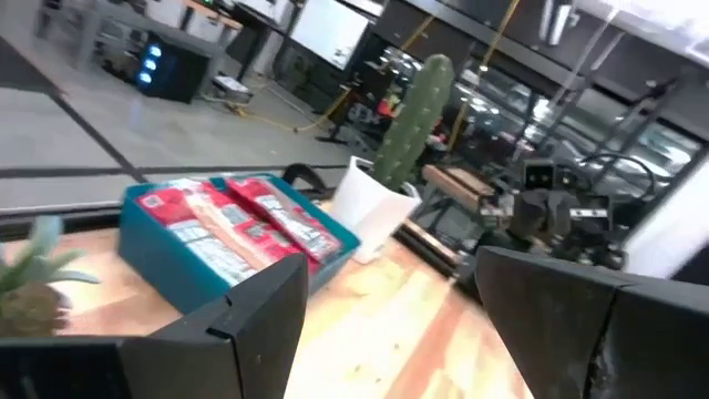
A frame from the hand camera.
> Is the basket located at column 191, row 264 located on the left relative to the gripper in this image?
Yep
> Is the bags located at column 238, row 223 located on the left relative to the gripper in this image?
Yep
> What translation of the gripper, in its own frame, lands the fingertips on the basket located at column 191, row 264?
Left by 16.7 cm; down by 11.2 cm; forward by 19.8 cm
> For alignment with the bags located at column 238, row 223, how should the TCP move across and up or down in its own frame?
Left by 14.9 cm; down by 10.8 cm
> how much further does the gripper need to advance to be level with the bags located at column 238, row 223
About 28.5 cm
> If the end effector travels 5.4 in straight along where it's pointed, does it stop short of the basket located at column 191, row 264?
Yep
